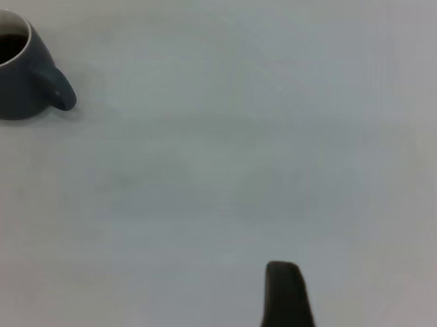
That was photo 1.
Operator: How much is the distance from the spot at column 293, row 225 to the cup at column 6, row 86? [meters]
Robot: 0.319
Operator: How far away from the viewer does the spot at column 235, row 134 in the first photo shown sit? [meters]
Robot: 0.558
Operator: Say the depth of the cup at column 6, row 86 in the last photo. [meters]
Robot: 0.505
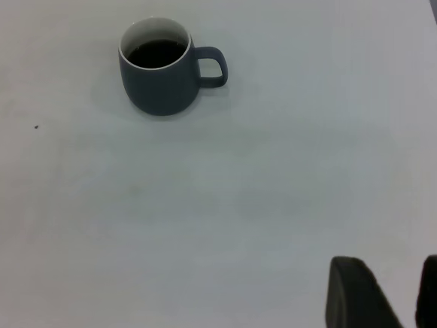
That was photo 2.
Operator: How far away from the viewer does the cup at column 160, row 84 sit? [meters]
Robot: 0.515
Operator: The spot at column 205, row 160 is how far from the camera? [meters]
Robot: 0.545
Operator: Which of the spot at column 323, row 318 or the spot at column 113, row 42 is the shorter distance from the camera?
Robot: spot at column 323, row 318
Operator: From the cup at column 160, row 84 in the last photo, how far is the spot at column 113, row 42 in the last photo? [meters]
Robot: 0.169
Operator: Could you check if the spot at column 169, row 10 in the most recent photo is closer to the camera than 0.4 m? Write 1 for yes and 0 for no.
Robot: 0
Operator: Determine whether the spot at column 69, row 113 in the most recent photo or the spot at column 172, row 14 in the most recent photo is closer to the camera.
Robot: spot at column 69, row 113 in the most recent photo
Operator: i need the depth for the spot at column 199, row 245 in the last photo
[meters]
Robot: 0.491
